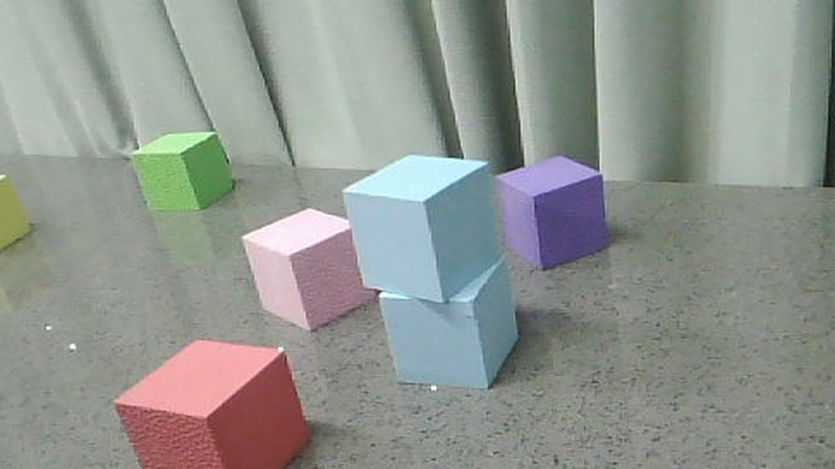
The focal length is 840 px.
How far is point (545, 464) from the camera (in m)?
0.43
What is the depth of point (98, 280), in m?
0.71
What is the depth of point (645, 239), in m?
0.65
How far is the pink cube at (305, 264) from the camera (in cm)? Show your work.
True span: about 8.4 cm
Edges: (287, 216), (328, 322)
Apparent span = sqrt((328 - 287)^2 + (322 - 216)^2) = 114 px
Depth = focal length * true span / apparent span = 840 * 8.4 / 114 = 61.9 cm
